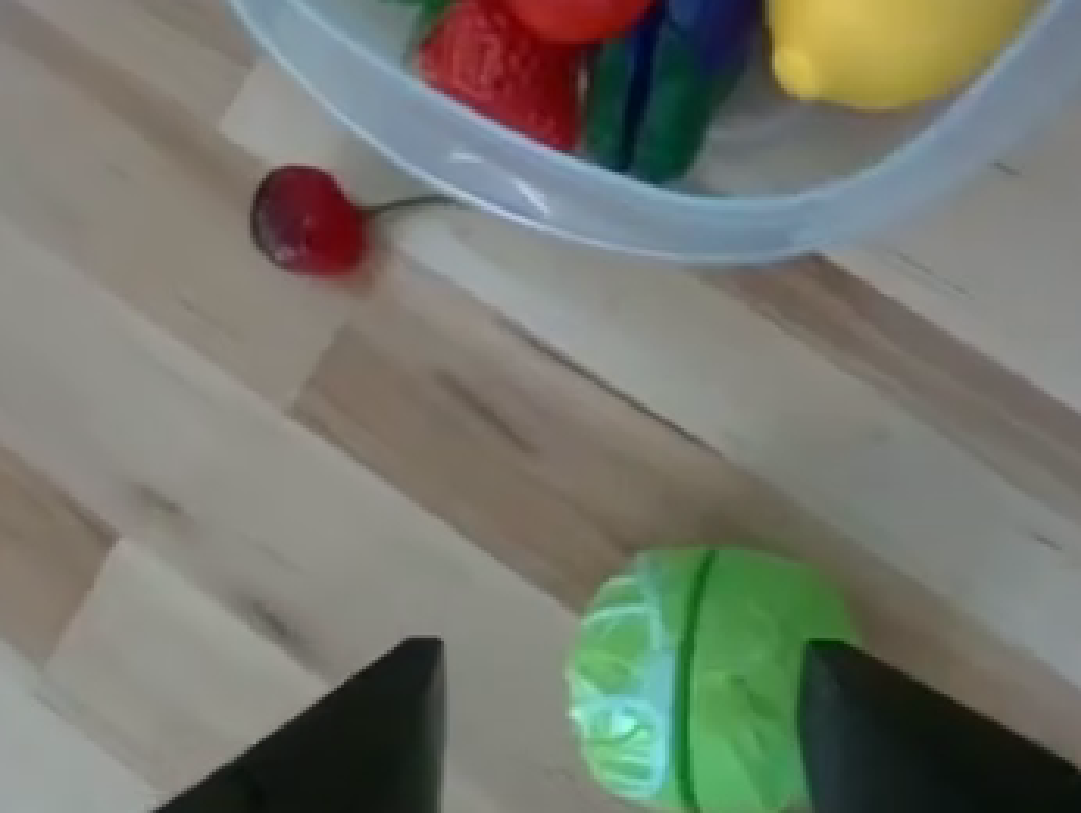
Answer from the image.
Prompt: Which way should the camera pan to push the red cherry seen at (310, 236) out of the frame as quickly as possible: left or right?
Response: right

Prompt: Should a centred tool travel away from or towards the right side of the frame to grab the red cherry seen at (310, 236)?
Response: away from

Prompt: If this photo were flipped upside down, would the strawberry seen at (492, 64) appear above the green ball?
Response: no

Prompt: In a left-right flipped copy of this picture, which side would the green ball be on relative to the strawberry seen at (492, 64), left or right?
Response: left

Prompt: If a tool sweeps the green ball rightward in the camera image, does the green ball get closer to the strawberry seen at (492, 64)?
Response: no

